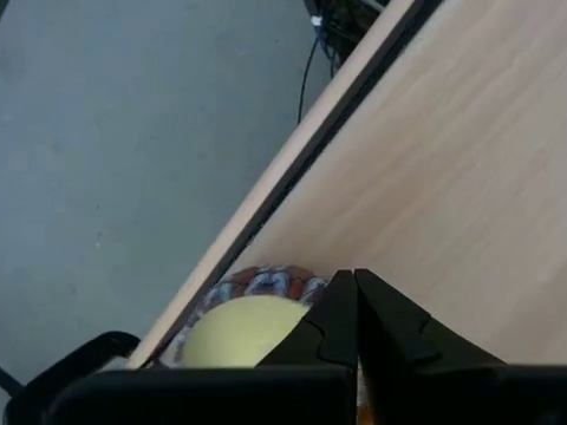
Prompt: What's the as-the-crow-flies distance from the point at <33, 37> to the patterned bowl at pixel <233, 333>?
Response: ~143.9 centimeters

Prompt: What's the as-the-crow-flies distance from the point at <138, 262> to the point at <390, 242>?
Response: ~121.4 centimeters

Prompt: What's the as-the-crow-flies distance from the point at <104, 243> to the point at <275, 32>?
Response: ~82.7 centimeters

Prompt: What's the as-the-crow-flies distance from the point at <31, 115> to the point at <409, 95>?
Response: ~141.9 centimeters

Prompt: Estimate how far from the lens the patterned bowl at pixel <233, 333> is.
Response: ~10.9 centimeters

